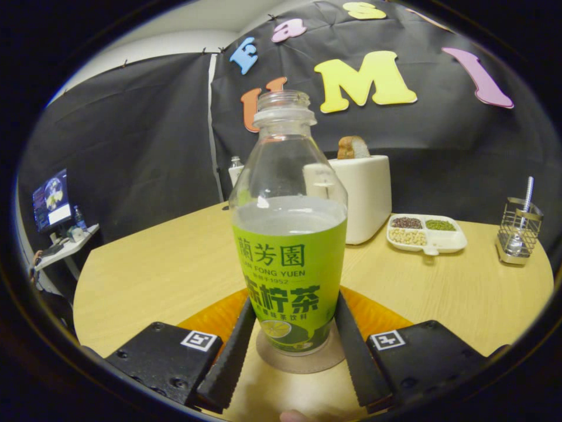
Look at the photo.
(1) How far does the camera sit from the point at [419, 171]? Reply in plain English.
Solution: The range from the camera to the point at [419, 171] is 41.1 cm.
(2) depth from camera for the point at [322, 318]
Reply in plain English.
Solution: Measured from the camera, the point at [322, 318] is 9.8 cm away.
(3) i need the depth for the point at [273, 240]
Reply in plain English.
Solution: The point at [273, 240] is at a depth of 8.2 cm.
